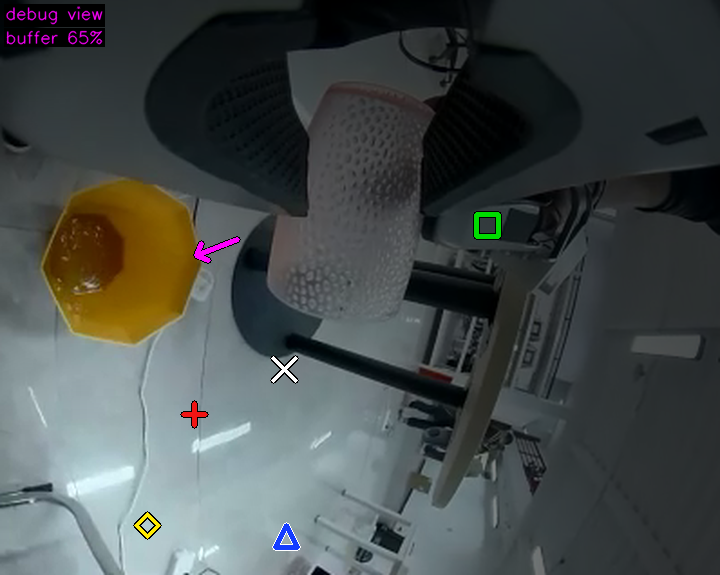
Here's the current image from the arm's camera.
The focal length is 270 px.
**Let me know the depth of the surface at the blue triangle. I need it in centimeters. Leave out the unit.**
128.0

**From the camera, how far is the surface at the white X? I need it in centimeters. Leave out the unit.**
111.2

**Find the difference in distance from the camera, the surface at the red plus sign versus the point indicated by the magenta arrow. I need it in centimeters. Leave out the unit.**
29.3

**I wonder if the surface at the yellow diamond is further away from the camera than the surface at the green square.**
yes

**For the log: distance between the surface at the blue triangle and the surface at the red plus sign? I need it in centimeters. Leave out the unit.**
133.1

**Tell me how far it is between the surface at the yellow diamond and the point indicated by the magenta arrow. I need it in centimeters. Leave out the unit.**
84.4

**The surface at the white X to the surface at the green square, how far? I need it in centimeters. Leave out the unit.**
111.0

